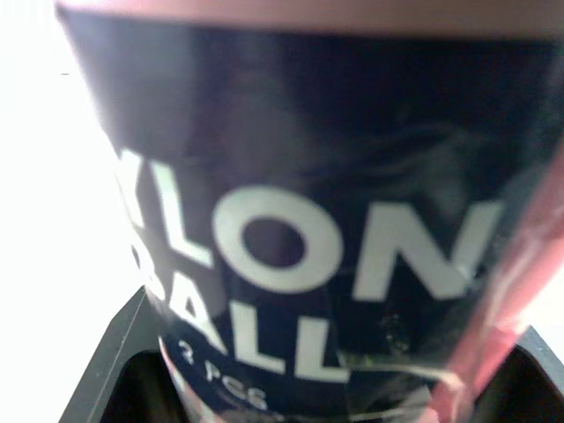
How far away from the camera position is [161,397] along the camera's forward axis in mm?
66

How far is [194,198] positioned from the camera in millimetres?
44

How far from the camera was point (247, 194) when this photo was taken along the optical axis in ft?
0.137

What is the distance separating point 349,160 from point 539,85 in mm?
22

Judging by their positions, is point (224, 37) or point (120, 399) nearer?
point (224, 37)

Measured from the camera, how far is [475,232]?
43 millimetres

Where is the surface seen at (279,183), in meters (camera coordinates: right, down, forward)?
(0.000, -0.003, 0.040)

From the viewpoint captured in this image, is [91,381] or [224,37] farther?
[91,381]

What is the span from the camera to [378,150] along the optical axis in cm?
3.7

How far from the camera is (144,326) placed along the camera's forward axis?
0.064 meters

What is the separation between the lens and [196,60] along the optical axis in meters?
0.036

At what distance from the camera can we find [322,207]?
0.134 feet

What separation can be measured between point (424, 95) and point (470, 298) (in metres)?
0.031

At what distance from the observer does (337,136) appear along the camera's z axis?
3.7cm

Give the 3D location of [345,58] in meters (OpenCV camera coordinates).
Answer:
(0.006, -0.015, 0.034)

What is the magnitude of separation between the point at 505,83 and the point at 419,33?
0.036ft

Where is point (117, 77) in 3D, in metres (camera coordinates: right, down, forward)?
(-0.019, -0.016, 0.040)

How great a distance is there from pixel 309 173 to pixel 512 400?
0.059 meters
